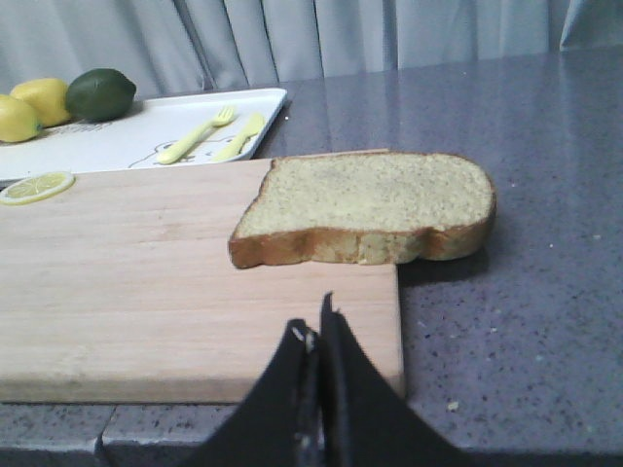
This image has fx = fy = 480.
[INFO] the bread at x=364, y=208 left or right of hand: right
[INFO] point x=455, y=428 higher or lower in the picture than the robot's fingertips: lower
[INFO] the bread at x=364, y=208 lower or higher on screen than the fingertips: higher
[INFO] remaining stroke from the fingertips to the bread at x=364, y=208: 16 centimeters
